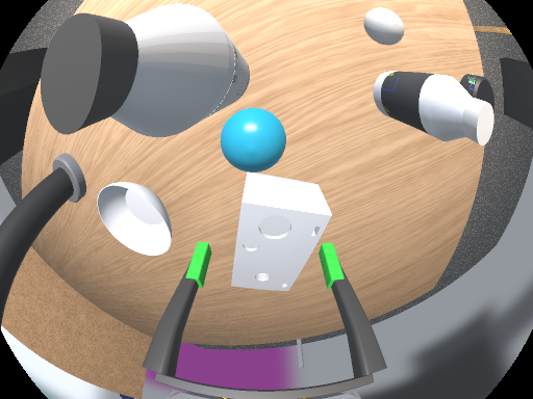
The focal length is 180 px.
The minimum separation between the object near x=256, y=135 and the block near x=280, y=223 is 17 mm.
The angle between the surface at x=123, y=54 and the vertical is 0 degrees.
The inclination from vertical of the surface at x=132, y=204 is 89 degrees.
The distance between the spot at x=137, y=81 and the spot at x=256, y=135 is 97 mm.
